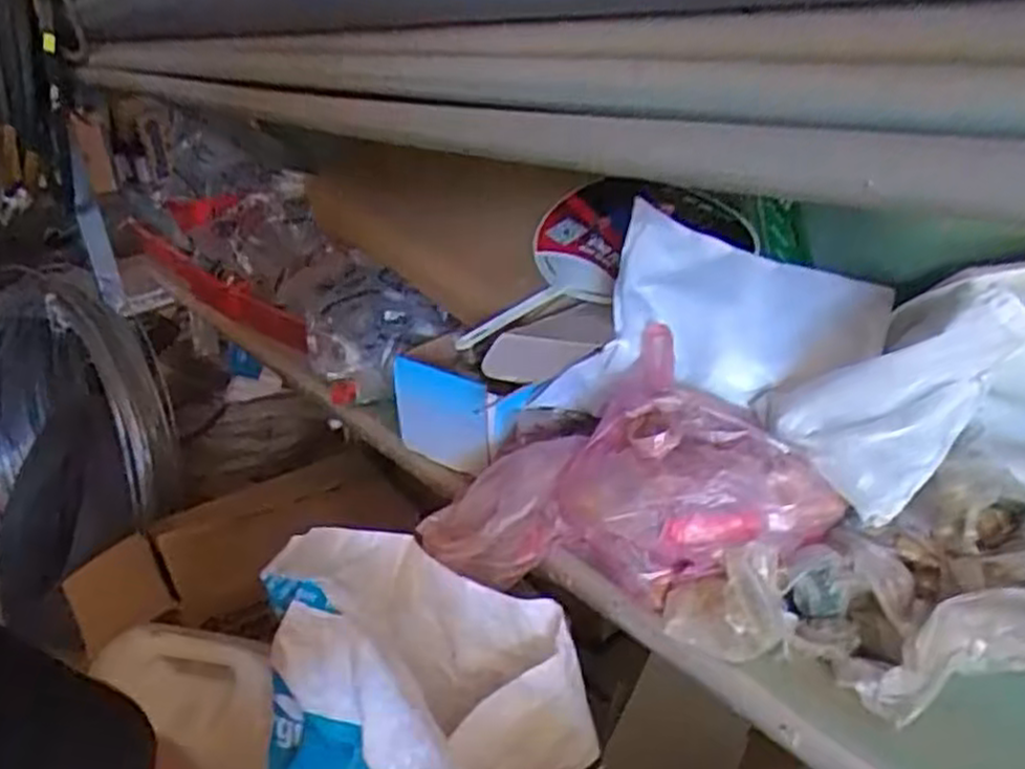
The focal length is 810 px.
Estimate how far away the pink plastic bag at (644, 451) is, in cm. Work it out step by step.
Opposite edges: (422, 546), (669, 329)
Actual size ≈ 25.1 cm
Size in the image = √((669 − 422)² + (546 − 329)²) = 329 px
Distance = focal length × actual size / size in the image = 810 × 25.1 / 329 = 61.8 cm
